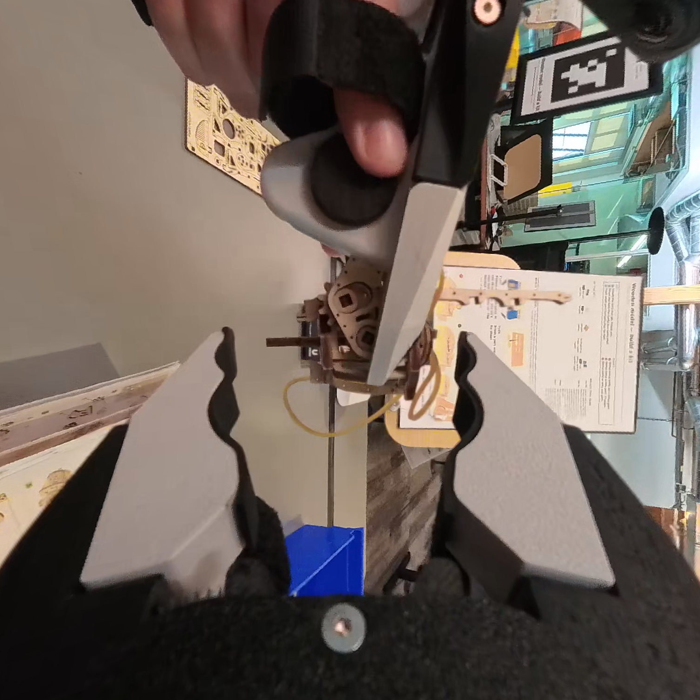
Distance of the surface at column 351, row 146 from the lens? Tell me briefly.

Depth: 10.6 cm.

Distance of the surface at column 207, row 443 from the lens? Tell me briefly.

Depth: 8.2 cm.

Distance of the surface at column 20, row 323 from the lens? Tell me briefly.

Depth: 27.7 cm.

